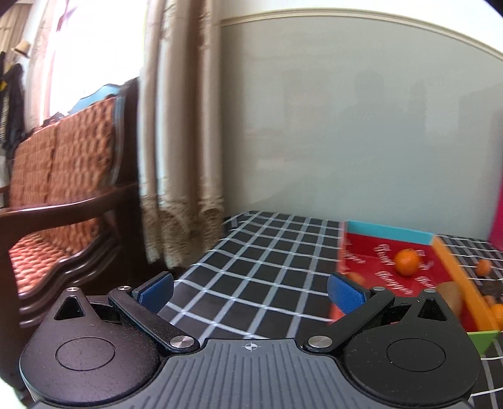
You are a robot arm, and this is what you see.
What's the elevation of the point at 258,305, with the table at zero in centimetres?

Roughly 0.0 cm.

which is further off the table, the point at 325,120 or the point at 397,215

The point at 325,120.

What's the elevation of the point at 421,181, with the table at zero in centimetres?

Roughly 11.3 cm.

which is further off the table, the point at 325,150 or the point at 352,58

The point at 352,58.

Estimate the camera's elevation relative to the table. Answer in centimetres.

Roughly 17.9 cm.

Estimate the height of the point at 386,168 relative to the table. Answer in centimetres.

Roughly 13.2 cm.

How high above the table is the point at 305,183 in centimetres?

Roughly 7.0 cm.

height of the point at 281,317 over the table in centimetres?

Roughly 0.0 cm.

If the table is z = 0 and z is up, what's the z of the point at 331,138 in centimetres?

Roughly 18.7 cm.

